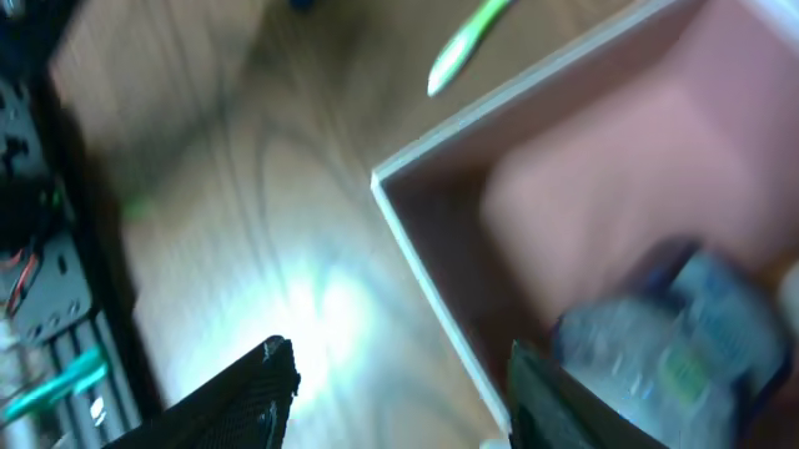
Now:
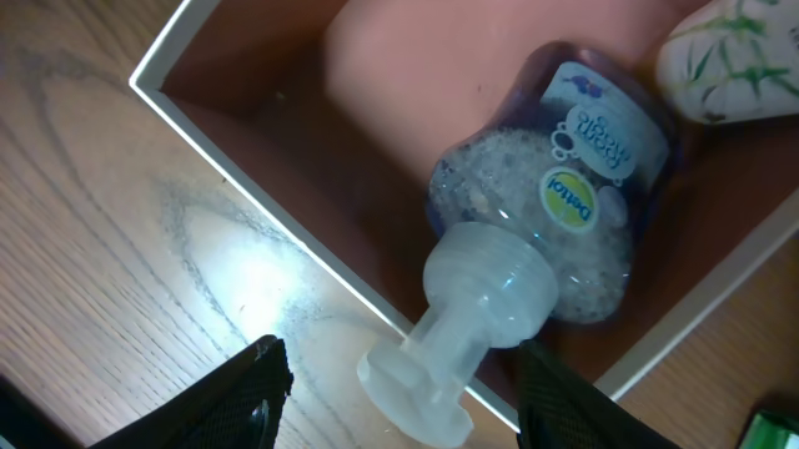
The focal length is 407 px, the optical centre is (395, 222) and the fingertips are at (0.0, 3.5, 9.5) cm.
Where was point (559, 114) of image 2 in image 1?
[685, 302]
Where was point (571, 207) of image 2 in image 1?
[683, 384]
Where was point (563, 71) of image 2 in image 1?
[691, 264]
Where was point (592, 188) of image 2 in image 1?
[705, 375]
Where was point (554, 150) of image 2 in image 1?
[676, 330]
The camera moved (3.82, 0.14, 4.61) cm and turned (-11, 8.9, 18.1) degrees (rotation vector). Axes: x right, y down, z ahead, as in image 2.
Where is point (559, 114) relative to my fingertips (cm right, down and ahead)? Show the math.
In image 1: (685, 302)
Lens distortion: small, but the shift is too small to rely on once the turn is undone
Depth by eye ≈ 14.5 cm
Right of the camera = (x - centre x) * depth / focal length = (559 - 395) * 14.5 / 407 = 5.8 cm
Down from the camera = (y - centre y) * depth / focal length = (114 - 222) * 14.5 / 407 = -3.8 cm
Offset = (right, down, depth) - fingertips = (5.8, -3.8, 14.5) - (0.0, 3.5, 9.5) = (5.8, -7.3, 5.0) cm
Between the fingers? no
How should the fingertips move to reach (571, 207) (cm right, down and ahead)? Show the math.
In image 1: (683, 384)
Lens distortion: small, but the shift is too small to rely on once the turn is undone
Depth by eye ≈ 13.1 cm
Right of the camera = (x - centre x) * depth / focal length = (571 - 395) * 13.1 / 407 = 5.7 cm
Down from the camera = (y - centre y) * depth / focal length = (207 - 222) * 13.1 / 407 = -0.5 cm
Offset = (right, down, depth) - fingertips = (5.7, -0.5, 13.1) - (0.0, 3.5, 9.5) = (5.7, -4.0, 3.6) cm
Between the fingers? no
